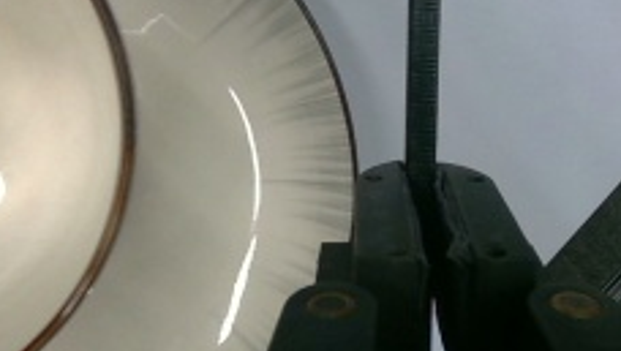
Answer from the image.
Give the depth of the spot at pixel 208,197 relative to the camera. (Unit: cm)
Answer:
18.2 cm
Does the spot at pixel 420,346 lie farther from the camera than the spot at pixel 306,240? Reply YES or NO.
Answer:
NO
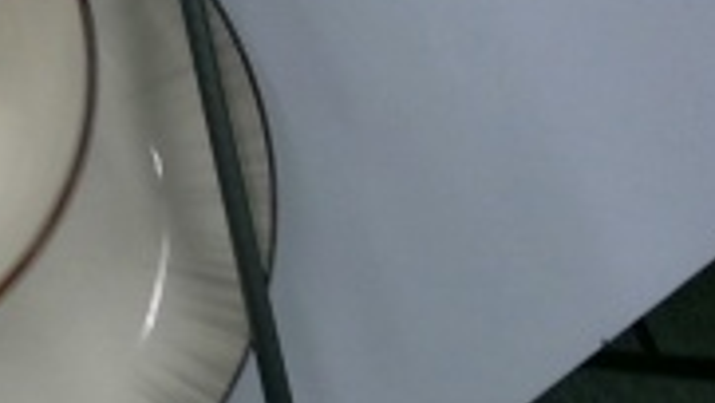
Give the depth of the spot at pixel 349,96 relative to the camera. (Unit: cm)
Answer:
25.1 cm
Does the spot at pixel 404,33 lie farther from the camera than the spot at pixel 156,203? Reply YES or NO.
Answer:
YES
